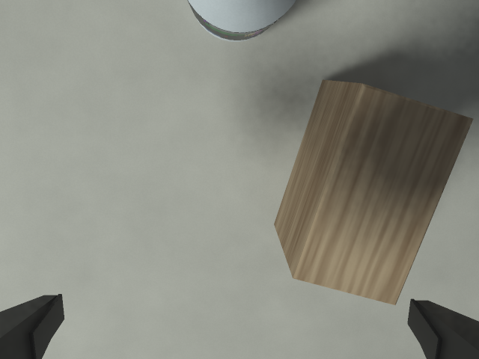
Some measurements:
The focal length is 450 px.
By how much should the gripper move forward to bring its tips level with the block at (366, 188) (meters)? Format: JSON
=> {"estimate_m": 0.063}
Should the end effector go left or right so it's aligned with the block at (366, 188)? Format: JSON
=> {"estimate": "right"}
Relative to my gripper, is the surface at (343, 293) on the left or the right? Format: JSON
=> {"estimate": "right"}
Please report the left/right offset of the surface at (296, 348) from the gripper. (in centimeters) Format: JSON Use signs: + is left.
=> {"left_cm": -3.8}
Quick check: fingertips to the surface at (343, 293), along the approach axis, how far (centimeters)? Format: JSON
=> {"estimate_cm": 13.5}
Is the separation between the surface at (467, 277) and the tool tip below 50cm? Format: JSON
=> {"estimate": true}
